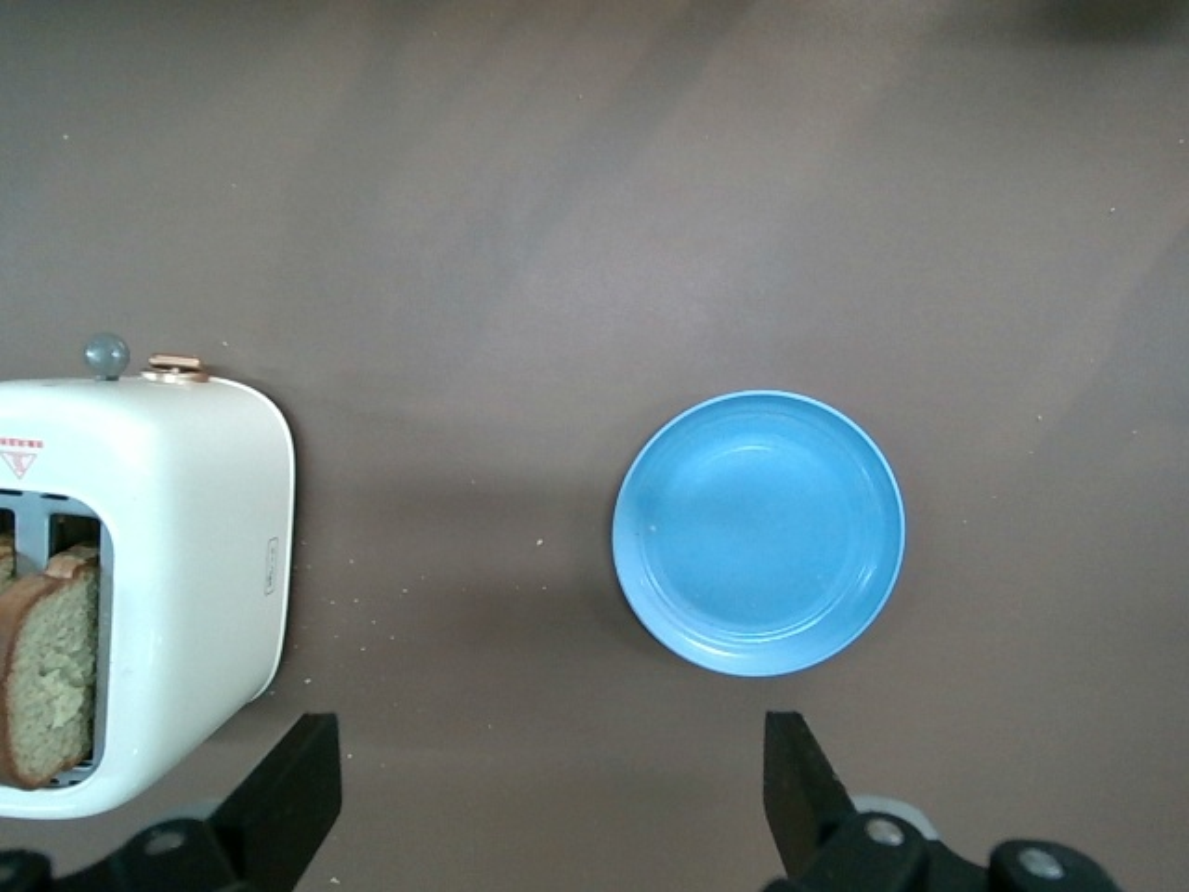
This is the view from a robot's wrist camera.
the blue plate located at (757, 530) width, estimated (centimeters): 20
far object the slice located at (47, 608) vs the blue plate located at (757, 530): blue plate
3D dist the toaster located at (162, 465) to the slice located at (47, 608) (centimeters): 8
